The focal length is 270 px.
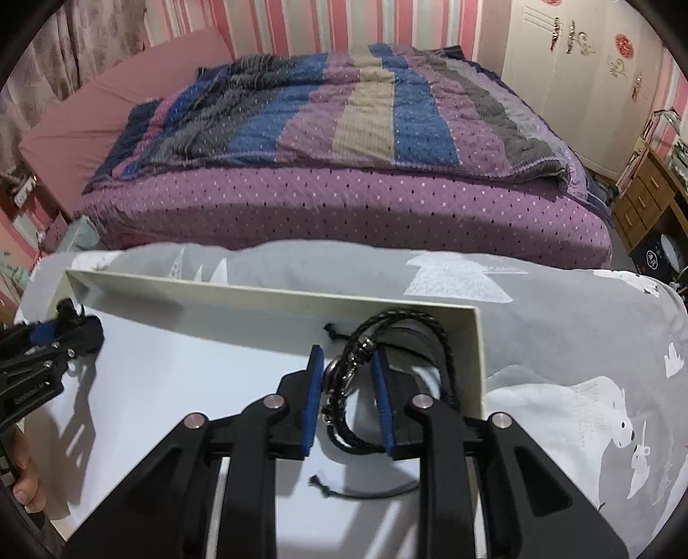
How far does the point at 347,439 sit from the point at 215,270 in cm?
13.1

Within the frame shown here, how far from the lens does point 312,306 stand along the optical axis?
0.128m

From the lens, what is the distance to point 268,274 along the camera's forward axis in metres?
0.163

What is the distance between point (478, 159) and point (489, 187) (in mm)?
78

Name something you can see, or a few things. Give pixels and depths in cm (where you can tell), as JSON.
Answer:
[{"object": "grey polar-bear cloth", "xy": [580, 344]}, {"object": "black braided bracelet", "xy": [350, 360]}, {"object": "striped quilt", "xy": [344, 108], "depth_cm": 74.5}]

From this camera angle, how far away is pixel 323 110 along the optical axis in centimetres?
74.5

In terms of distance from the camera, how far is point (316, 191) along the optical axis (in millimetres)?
628

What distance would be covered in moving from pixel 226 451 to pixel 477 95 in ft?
4.309

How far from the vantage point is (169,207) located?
68.5cm

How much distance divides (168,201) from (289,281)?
0.796 metres

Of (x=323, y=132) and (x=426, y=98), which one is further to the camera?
(x=426, y=98)

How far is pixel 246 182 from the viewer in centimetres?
66.2

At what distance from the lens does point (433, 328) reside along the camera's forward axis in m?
0.119

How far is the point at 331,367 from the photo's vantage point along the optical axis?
0.408 ft

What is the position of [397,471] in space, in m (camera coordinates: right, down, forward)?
(0.026, 0.092, 0.104)

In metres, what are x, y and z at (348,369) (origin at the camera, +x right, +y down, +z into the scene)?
(0.002, 0.040, 0.117)

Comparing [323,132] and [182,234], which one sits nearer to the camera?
[323,132]

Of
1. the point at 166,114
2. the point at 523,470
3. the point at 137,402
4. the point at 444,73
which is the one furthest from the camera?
the point at 444,73
